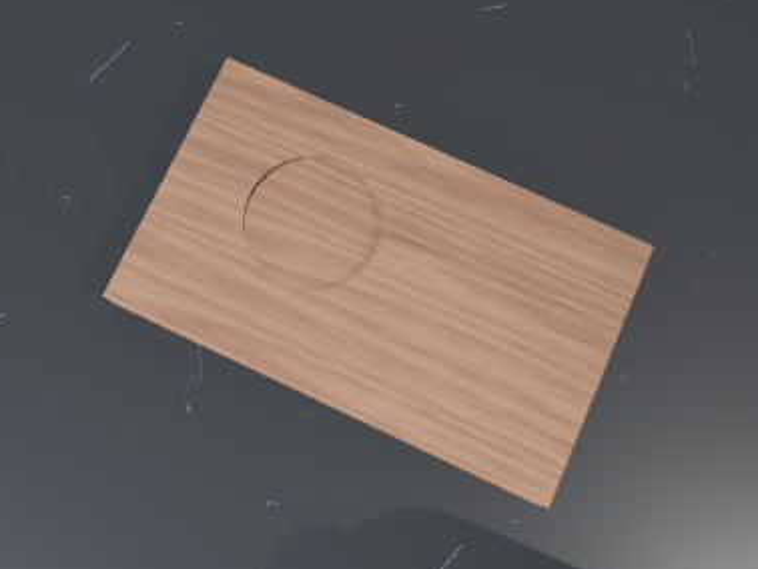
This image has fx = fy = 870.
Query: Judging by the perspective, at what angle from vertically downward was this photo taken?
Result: 11°
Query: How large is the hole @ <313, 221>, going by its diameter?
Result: 0.04 m
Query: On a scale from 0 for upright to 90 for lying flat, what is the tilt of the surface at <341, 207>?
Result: 90°
